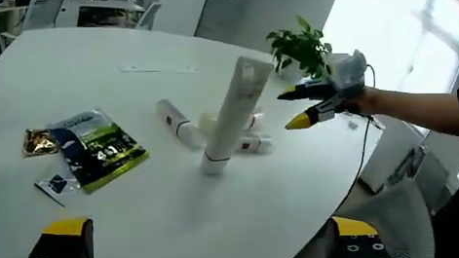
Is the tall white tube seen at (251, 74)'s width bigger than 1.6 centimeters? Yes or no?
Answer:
yes
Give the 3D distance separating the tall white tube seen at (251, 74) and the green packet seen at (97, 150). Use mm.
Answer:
246 millimeters
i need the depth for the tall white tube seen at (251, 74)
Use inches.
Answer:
9.3 inches
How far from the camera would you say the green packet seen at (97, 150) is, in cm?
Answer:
27.9 centimeters
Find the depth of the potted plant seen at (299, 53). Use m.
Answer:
0.932 meters
